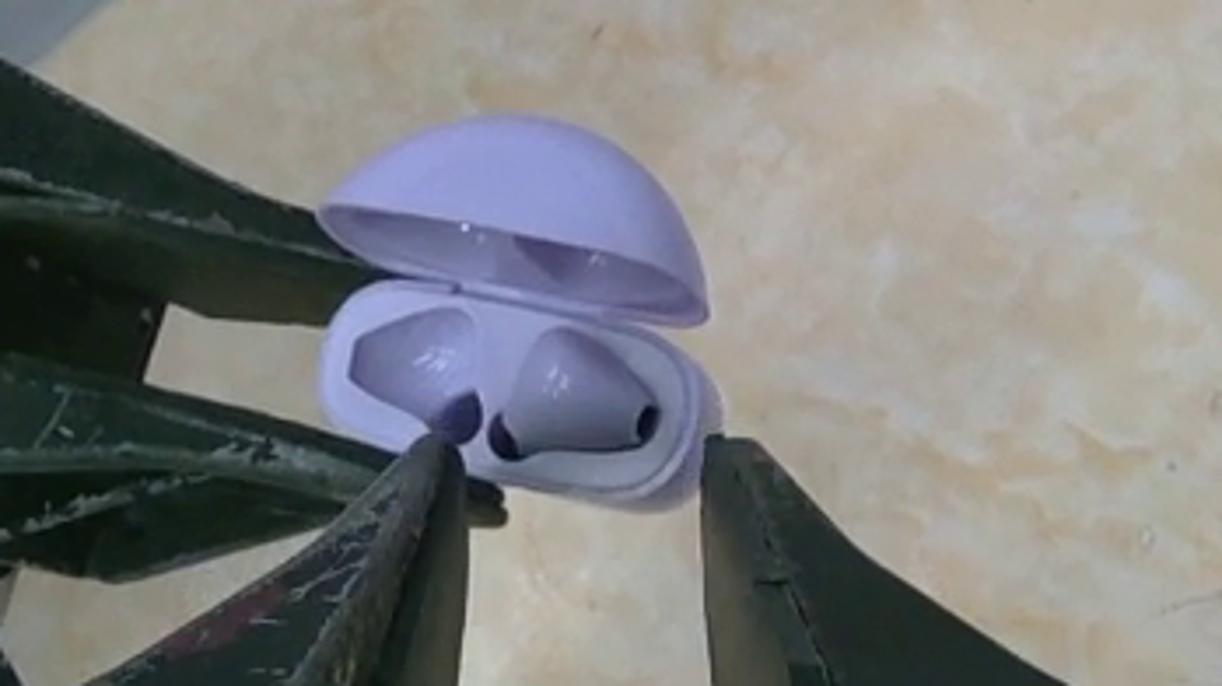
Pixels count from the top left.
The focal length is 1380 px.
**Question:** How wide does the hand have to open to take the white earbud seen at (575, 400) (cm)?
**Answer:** 1.5 cm.

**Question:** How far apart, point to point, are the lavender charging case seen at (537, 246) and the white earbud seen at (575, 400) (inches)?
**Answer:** 0.7 in.

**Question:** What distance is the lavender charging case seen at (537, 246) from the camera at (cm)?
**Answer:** 14.8 cm.

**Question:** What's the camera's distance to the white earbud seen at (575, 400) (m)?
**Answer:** 0.151 m.

